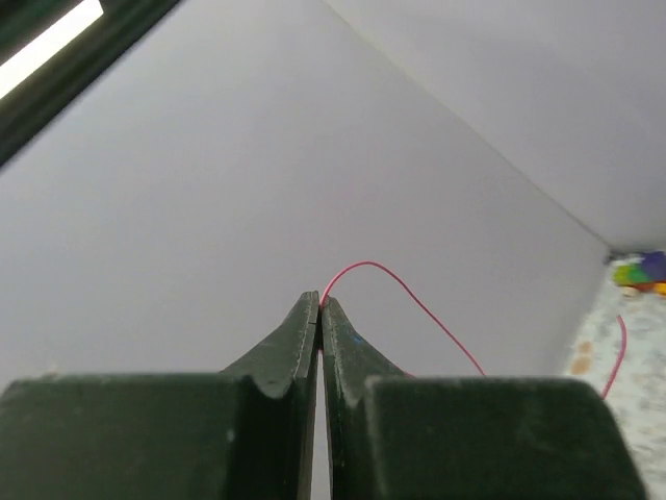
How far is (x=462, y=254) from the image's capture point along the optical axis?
0.776m

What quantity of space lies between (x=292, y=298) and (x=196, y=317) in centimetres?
15.5

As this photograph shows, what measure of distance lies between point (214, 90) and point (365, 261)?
393 millimetres

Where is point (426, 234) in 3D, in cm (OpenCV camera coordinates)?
(18.9, -3.5, 76.2)

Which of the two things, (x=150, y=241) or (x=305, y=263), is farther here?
(x=305, y=263)

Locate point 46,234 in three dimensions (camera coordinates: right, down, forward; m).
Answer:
(-0.408, -0.028, 0.592)

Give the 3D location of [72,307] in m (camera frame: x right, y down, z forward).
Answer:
(-0.366, 0.078, 0.585)

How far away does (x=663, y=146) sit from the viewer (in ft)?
2.079

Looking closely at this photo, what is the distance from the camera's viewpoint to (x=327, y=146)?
73.8 cm

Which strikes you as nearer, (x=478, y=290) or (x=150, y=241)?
(x=150, y=241)

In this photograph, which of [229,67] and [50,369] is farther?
[229,67]

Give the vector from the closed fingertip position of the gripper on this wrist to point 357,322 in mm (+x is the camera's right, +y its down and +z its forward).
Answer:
(57, 99, 549)

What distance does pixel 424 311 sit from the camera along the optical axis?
0.733m

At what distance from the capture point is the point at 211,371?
62.0 centimetres

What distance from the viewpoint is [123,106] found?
2.142ft

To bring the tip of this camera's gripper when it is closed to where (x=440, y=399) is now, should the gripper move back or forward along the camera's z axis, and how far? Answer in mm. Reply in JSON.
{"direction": "back", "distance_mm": 117}

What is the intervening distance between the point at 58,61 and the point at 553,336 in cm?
247.2

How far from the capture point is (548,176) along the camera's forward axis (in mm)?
818

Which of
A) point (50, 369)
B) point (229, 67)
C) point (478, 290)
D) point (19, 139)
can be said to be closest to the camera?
point (50, 369)

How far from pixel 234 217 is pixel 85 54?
83.91 inches

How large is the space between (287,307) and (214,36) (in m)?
0.492

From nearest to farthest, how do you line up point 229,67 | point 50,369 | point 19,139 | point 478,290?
point 50,369 < point 229,67 < point 478,290 < point 19,139

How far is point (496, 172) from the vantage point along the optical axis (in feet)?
2.727

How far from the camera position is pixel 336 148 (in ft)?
2.434

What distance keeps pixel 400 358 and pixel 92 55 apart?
241.4 centimetres

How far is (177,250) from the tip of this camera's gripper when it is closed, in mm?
540

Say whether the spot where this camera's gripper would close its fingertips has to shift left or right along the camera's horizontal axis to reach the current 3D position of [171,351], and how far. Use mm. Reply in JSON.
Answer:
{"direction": "left", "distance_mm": 229}
